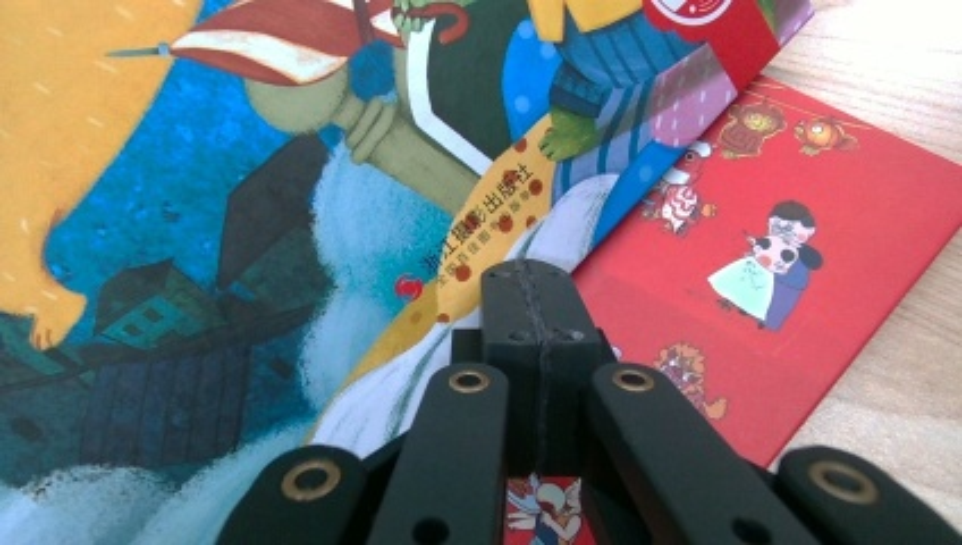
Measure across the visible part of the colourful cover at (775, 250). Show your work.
Physical span ≈ 5.6 cm
Endpoints: (672, 168), (874, 329)
Apparent span = √((874 − 672)² + (329 − 168)²) = 258 px
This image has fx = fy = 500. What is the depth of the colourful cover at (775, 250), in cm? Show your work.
Depth = focal length × physical span ÷ apparent span = 500 × 5.6 ÷ 258 = 10.9 cm
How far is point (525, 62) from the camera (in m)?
0.115
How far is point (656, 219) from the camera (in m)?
0.121
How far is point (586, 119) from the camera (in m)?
0.120
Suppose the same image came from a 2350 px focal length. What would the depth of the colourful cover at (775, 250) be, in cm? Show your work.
Depth = focal length × physical span ÷ apparent span = 2350 × 5.6 ÷ 258 = 51.0 cm
